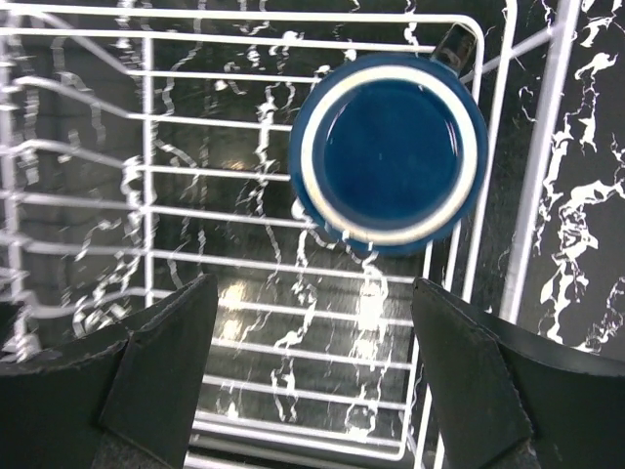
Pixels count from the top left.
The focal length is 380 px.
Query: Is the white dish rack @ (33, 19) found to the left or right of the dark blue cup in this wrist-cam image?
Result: left
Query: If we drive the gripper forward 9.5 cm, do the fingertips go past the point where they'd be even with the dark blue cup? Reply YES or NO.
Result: YES
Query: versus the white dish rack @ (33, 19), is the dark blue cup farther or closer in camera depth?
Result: closer
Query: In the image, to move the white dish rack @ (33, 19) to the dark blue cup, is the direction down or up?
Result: down
